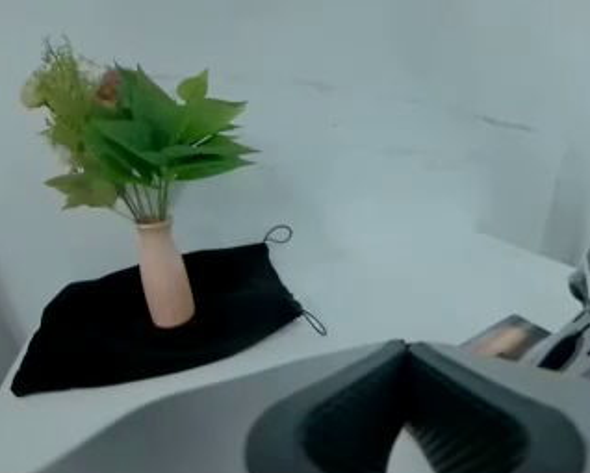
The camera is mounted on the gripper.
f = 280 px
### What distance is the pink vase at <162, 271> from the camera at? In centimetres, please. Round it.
34 centimetres

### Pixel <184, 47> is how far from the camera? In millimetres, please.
381 millimetres

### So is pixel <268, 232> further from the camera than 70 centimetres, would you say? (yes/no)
no

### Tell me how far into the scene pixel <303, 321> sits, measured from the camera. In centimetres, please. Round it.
37 centimetres

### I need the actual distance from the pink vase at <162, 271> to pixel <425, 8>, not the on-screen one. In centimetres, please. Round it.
65 centimetres

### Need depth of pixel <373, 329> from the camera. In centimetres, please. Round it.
33 centimetres

